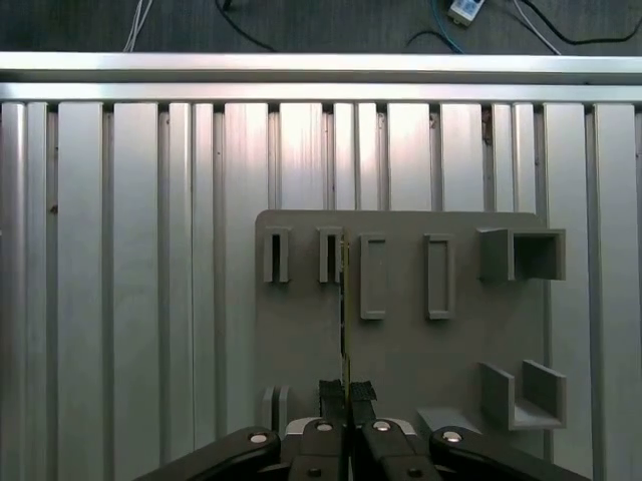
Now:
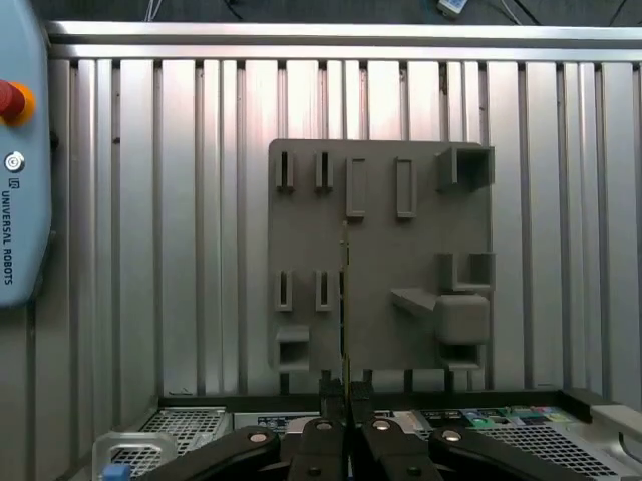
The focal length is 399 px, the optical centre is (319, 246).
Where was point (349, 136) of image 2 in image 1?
[363, 202]
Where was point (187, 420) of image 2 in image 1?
out of view
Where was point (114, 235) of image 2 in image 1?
[50, 337]
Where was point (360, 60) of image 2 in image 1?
[378, 102]
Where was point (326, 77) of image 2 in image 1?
[332, 124]
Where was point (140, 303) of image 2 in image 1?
[84, 427]
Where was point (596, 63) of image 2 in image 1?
out of view
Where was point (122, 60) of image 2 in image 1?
[61, 104]
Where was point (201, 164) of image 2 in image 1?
[166, 241]
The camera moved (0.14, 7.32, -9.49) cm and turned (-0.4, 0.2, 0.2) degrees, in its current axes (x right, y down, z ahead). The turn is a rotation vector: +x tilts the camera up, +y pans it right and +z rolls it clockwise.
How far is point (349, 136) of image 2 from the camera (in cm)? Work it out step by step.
Match in image 1: (363, 202)
Lens distortion: small
Corrected for the turn = (363, 202) rotated by (0.4, -0.2, -0.2) degrees = (361, 199)
Parallax in y = 199 − 136 = 63 px
Pixels from centre = 199 − 246 = -47 px
Depth = (focal length × move down − pixels from centre × move ahead) ÷ parallax = (399 × 7.32 − (-47) × (-9.49)) ÷ 63 = (2920.68 − 446.03) ÷ 63 = 2474.65 ÷ 63 = 39.3 cm
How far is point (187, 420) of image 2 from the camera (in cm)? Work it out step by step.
Match in image 1: out of view, so can't triangulate
Depth ≈ 34.1 cm
